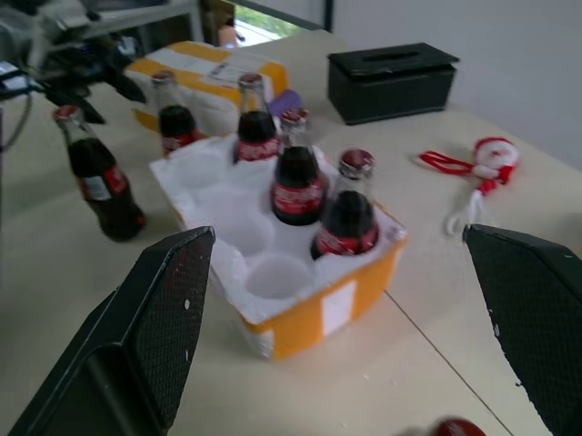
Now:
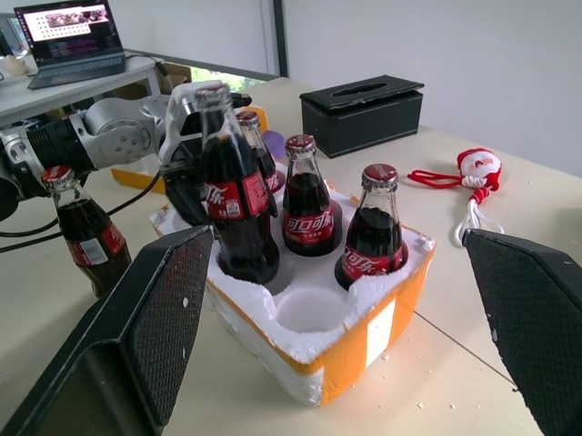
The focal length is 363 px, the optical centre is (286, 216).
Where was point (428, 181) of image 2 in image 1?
[439, 164]
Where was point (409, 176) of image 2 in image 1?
[421, 156]
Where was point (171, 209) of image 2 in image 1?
[172, 160]
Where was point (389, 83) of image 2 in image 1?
[424, 52]
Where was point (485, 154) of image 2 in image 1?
[504, 145]
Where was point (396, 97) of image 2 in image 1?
[427, 70]
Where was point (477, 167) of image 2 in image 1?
[493, 157]
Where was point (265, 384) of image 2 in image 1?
[232, 333]
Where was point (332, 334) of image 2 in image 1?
[286, 303]
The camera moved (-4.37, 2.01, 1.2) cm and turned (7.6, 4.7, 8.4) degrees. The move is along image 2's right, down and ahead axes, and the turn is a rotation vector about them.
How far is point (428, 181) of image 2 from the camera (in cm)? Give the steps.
In image 1: (439, 164)
Lens distortion: small
Corrected for the turn = (439, 164) rotated by (-7.6, -4.7, -8.4) degrees = (398, 194)
Parallax in x = 398 - 428 = -30 px
Pixels from centre = 398 - 286 = 112 px
Depth = (focal length · move right - pixels from centre · move ahead) / parallax = (363 · (-4.37) - 112 · 1.2) / (-30) = (-1586.31 - 134.4) / (-30) = -1720.71 / (-30) = 57.4 cm
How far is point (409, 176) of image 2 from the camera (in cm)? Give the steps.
In image 1: (421, 156)
Lens distortion: small
Corrected for the turn = (421, 156) rotated by (-7.6, -4.7, -8.4) degrees = (380, 189)
Parallax in x = 380 - 409 = -29 px
Pixels from centre = 380 - 286 = 94 px
Depth = (focal length · move right - pixels from centre · move ahead) / parallax = (363 · (-4.37) - 94 · 1.2) / (-29) = (-1586.31 - 112.8) / (-29) = -1699.11 / (-29) = 58.6 cm
